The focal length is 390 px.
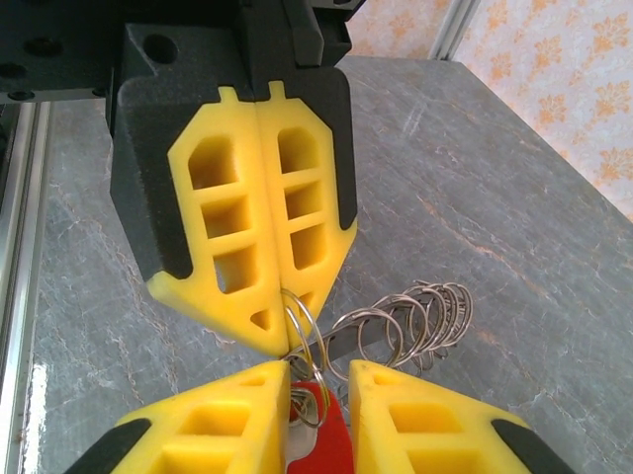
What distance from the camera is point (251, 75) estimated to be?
0.08 metres

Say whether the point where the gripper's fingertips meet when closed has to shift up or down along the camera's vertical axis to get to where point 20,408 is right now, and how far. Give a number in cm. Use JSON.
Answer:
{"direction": "down", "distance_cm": 7.6}

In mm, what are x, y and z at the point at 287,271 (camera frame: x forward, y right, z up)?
(97, -8, -9)

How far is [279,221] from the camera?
9.3cm

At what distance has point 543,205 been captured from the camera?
20.32 inches

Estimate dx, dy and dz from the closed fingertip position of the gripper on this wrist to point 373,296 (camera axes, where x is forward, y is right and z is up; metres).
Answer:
(0.266, 0.049, -0.023)

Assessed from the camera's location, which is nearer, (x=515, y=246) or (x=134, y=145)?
(x=134, y=145)

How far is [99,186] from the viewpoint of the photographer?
374 mm

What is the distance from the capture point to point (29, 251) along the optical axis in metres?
0.31

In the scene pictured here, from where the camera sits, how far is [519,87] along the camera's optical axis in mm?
690

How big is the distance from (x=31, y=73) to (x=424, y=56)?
2.904 feet

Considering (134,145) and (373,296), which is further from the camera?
(373,296)

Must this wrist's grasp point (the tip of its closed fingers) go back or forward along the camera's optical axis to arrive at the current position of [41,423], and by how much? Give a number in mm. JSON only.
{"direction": "forward", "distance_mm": 147}

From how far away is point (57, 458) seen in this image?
9.08 inches

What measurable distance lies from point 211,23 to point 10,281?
0.31 meters

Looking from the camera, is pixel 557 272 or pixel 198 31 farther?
pixel 557 272

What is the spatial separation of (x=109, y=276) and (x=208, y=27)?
28.7 cm

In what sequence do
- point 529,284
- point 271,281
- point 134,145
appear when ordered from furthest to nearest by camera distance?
point 529,284 → point 271,281 → point 134,145

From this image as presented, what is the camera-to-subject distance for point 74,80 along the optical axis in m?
0.09

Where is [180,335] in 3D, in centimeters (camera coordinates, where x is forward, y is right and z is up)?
(29.6, -10.8, -7.8)

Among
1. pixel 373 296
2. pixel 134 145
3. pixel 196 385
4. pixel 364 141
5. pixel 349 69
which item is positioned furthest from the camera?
pixel 349 69

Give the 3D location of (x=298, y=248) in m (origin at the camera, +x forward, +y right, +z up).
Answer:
(0.109, -0.006, -0.004)

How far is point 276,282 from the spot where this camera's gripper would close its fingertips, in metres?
0.03

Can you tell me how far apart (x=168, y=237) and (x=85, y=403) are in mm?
242

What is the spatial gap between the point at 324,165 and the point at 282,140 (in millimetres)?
12

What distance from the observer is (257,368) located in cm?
8.5

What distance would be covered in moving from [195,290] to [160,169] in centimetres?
2.6
